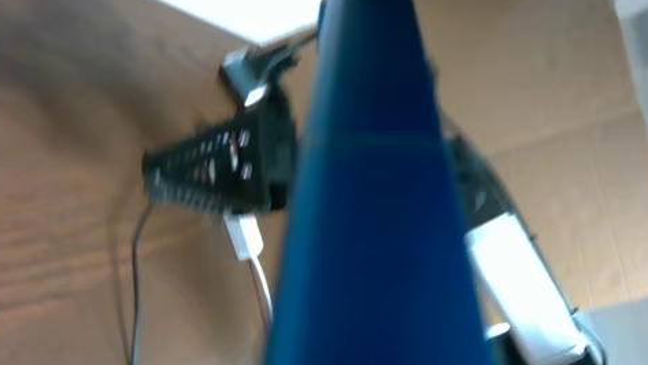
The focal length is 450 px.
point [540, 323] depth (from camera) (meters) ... 0.376
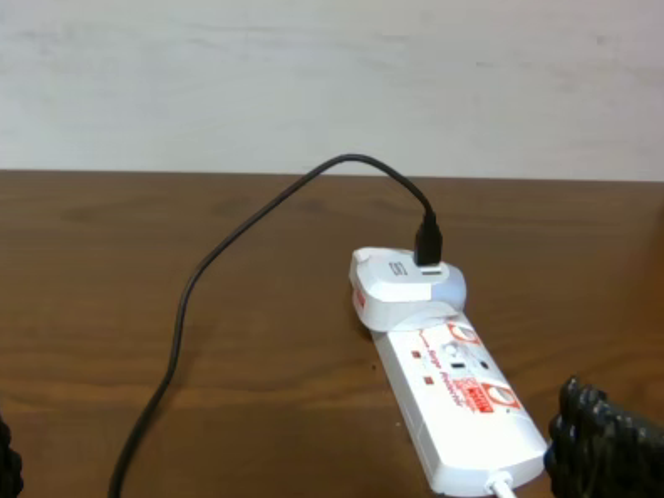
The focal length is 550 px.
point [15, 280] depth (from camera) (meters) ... 0.391
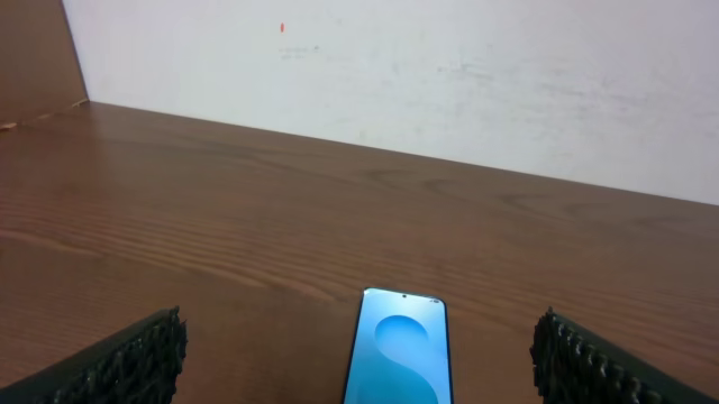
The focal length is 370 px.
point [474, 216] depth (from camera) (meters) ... 0.471
